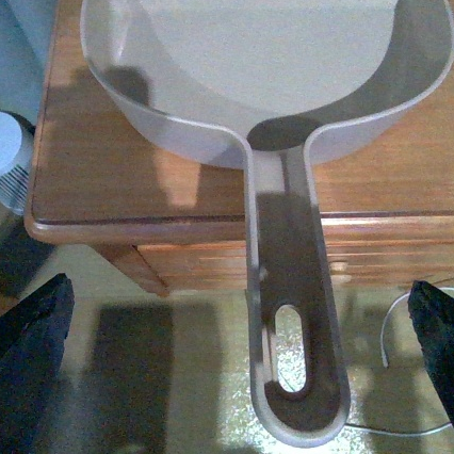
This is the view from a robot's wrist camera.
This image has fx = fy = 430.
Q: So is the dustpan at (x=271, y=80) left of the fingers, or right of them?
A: Right.
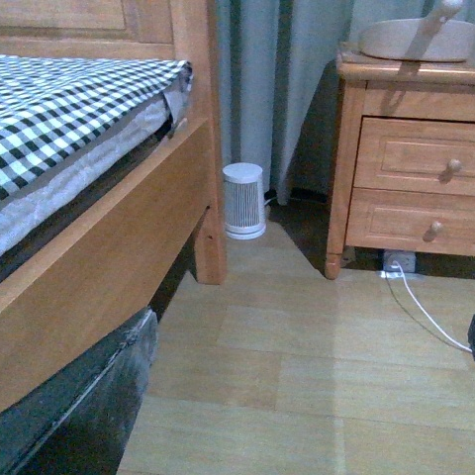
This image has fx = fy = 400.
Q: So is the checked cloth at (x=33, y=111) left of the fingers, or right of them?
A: Left.
